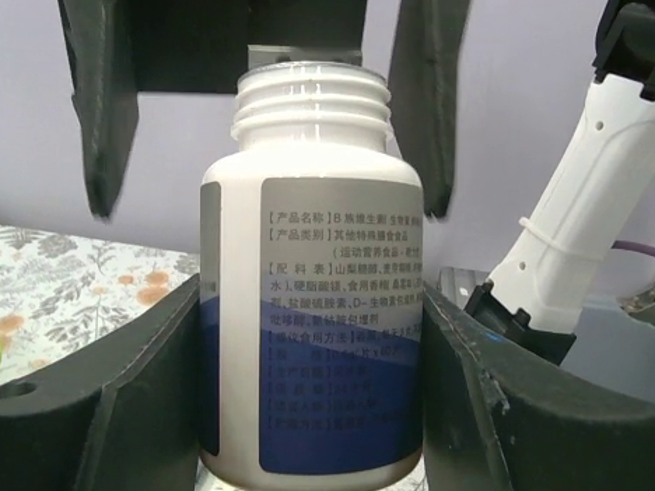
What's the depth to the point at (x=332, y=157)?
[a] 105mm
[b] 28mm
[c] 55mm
[a] 105mm
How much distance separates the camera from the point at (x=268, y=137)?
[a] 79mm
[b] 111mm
[b] 111mm
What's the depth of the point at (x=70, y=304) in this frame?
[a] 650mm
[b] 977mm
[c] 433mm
[a] 650mm
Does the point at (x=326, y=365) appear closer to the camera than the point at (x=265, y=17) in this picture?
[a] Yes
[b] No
[a] Yes
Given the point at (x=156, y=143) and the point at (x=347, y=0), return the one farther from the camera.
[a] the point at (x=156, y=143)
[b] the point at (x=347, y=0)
[a] the point at (x=156, y=143)
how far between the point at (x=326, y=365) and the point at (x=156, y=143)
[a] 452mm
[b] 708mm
[b] 708mm
